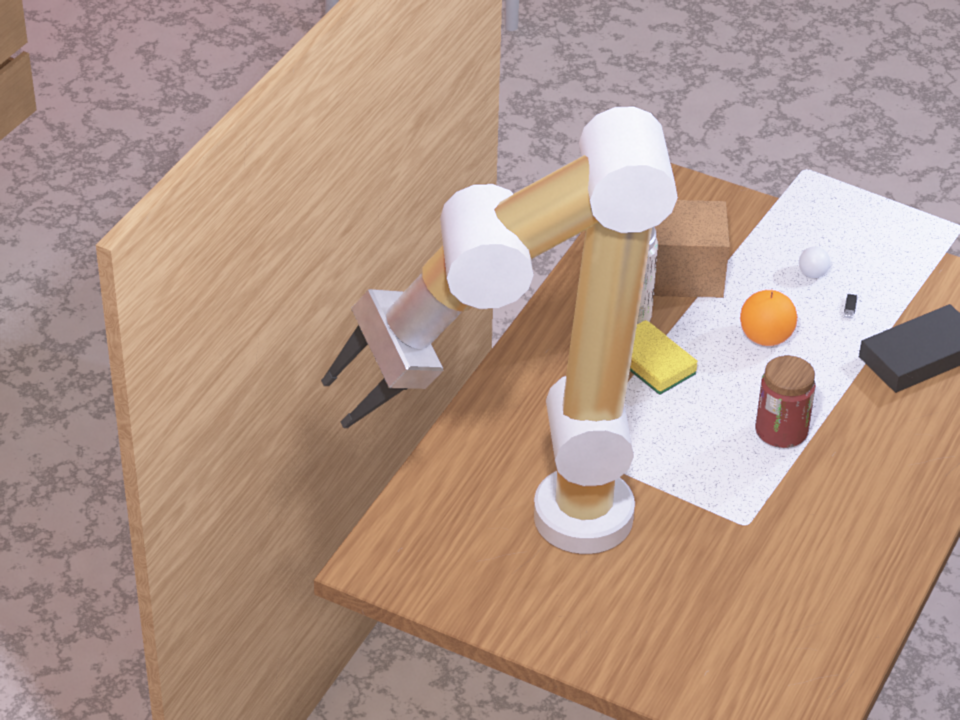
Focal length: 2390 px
Of the box at column 915, row 349 and the point at column 23, row 648, is the latter farther from the camera? Yes or no?
yes

From the viewpoint of this shot, is the plug at column 850, row 305 under 4 ft away? Yes or no?
no

How far away from the viewer does the sponge at column 660, row 359 sit, in feet? Digits only.
10

Work out how far the jar at column 785, row 401 is from the camera's viewpoint. I need it in feet. Digits only.
10

Judging from the image, how far is the box at column 915, row 349 from the sponge at column 660, row 359, in feet? Digits only.
1

What's the camera depth reading for the point at column 591, row 468, in feet? Digits only.
9

